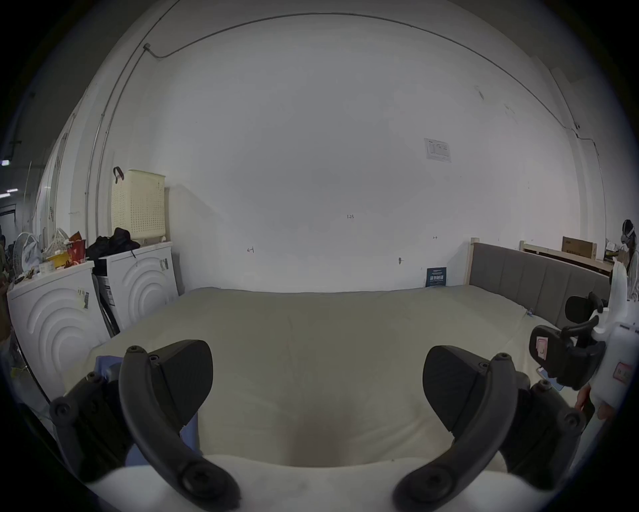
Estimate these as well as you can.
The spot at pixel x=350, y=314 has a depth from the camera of 83.1 cm.
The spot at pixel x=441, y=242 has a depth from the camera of 114.2 cm.
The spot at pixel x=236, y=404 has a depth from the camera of 33.6 cm.
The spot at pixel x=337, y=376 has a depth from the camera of 45.4 cm.
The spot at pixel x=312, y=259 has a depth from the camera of 116.7 cm.
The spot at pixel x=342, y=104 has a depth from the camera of 99.1 cm.
